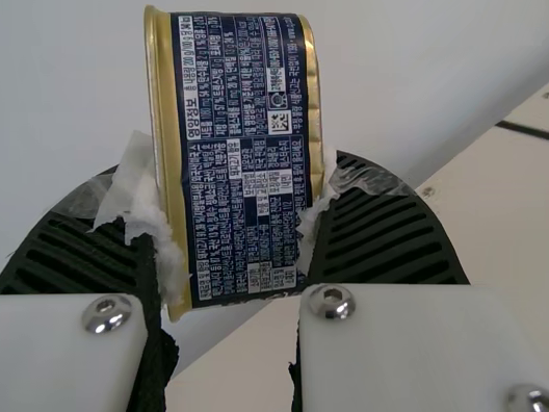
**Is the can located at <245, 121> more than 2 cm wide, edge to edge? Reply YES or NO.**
YES.

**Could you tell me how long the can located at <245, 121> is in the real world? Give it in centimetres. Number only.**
7.6

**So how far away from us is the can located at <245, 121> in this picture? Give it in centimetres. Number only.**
10.5

